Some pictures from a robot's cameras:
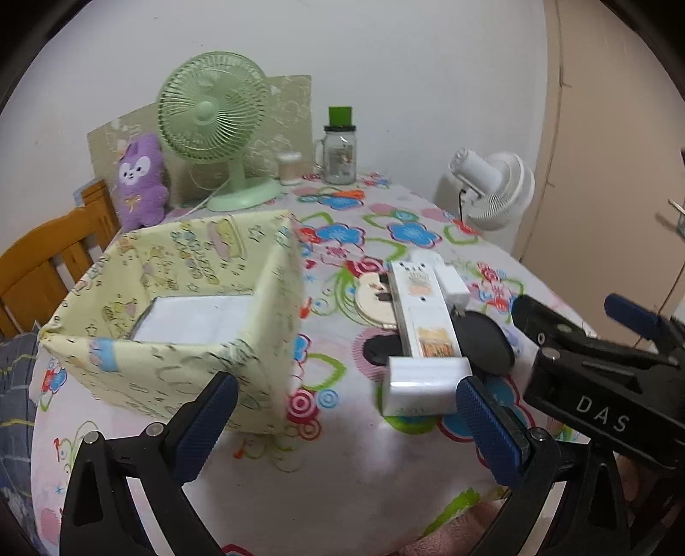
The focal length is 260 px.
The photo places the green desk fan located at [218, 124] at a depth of 32 cm.
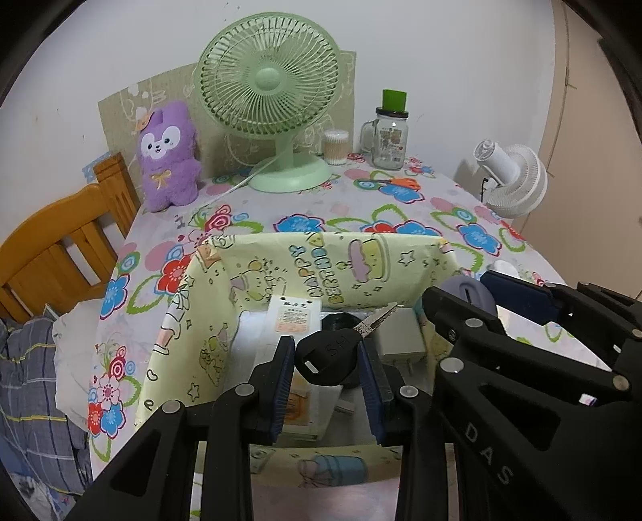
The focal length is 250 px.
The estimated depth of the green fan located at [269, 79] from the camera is 24 cm.
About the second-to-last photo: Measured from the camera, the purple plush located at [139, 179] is 39 cm away.
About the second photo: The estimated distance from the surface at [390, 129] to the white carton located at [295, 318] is 45 cm.
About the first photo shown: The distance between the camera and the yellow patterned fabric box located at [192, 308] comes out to 25 cm.
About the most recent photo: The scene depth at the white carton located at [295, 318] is 19 cm.
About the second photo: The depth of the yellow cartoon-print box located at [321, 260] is 19 cm.
